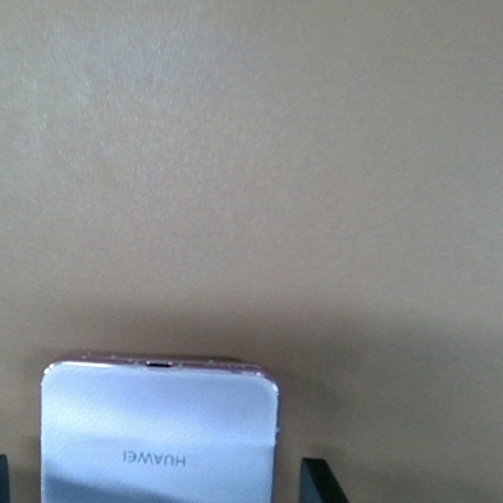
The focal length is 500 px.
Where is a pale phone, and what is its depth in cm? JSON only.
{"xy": [158, 447], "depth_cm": 14.8}
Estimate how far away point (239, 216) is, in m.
0.162
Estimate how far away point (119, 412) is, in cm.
14.8
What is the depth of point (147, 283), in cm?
16.4
